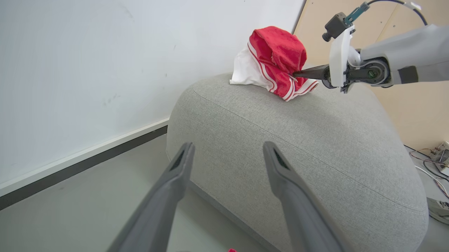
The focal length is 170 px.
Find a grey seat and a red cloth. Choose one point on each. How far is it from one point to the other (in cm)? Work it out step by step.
Grey seat: at (331, 130), depth ~ 32.6 cm
Red cloth: at (276, 47), depth ~ 34.3 cm
Difference across the image ~ 19.6 cm
Depth difference = 34.3 - 32.6 = 1.7 cm
Total distance = sqrt(difference across the image**2 + depth difference**2) = sqrt(19.6**2 + 1.7**2) = 19.7 cm
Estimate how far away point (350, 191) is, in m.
0.266
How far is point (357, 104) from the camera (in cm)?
44.4
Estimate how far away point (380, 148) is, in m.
0.314
